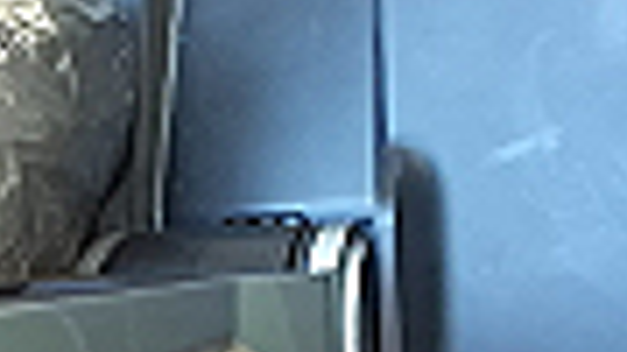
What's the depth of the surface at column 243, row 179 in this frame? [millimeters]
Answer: 496
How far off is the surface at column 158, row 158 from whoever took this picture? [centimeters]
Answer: 51.4
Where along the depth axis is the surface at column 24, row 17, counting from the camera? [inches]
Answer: 12.6
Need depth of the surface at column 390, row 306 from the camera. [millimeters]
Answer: 362
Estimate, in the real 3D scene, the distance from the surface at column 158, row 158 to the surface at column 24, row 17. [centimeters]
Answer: 20.5
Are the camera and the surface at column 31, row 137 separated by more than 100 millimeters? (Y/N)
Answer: Y
